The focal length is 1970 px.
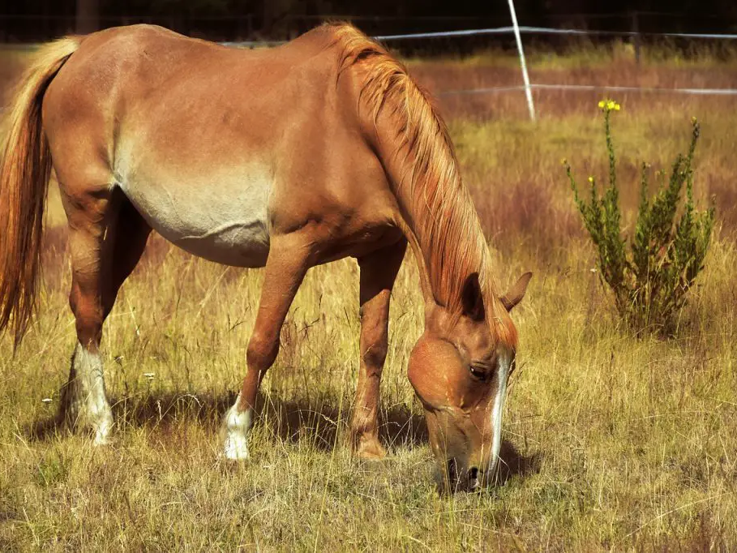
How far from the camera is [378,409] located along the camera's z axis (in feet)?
31.5

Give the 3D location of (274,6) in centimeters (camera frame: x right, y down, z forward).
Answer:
(-215, -616, 4507)

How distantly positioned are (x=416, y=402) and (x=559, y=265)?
337 cm

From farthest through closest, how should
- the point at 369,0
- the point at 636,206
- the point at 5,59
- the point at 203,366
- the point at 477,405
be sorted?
the point at 369,0 → the point at 5,59 → the point at 636,206 → the point at 203,366 → the point at 477,405

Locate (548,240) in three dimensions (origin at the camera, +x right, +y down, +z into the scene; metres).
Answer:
(1.29, -0.26, 14.16)

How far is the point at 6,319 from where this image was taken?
934 cm

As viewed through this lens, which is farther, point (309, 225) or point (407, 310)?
point (407, 310)

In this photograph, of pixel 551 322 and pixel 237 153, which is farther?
pixel 551 322

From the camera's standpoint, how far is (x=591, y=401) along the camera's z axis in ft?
31.5

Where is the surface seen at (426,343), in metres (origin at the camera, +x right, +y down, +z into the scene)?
(0.22, 0.25, 7.51)

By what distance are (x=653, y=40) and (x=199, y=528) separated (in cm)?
3460

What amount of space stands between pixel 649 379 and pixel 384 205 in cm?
258

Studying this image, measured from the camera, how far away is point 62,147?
365 inches

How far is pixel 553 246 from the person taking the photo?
13.9m

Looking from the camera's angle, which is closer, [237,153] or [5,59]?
[237,153]

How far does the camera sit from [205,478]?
8072 mm

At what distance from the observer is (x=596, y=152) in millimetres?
21026

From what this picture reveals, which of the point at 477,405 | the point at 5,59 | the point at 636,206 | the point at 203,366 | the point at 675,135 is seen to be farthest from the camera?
the point at 5,59

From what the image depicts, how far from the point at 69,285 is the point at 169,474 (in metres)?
5.37

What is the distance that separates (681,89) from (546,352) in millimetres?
17355

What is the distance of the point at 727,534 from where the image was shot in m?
6.99

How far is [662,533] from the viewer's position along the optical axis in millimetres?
7076

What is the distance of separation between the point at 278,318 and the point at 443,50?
40.2 metres
